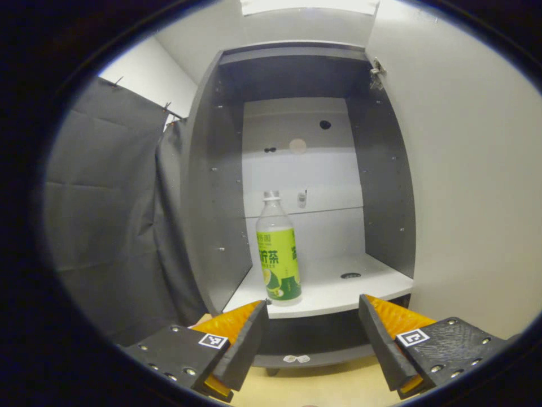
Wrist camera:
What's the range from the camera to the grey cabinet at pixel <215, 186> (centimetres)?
36.0

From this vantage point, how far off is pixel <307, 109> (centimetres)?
53.1

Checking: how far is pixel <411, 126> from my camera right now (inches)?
8.0

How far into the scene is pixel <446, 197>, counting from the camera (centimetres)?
15.4

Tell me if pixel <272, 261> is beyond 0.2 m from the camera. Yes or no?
Yes.

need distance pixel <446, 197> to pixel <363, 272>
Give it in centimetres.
28.8

